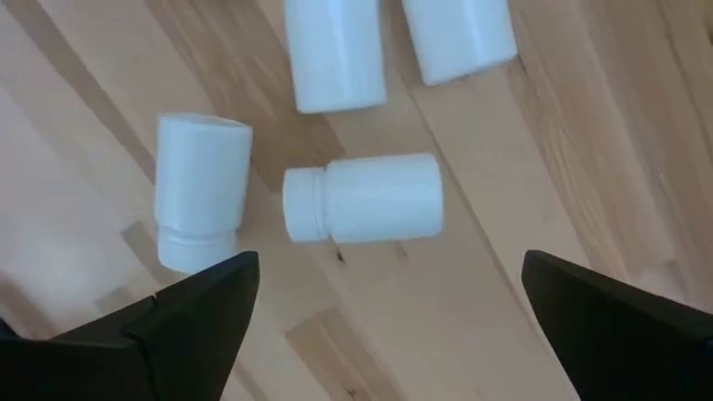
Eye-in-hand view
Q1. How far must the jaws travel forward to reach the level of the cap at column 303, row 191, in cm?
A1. 5.6

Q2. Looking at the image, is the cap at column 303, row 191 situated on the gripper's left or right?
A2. left

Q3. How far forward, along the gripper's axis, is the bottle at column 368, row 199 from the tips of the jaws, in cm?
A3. 5.3

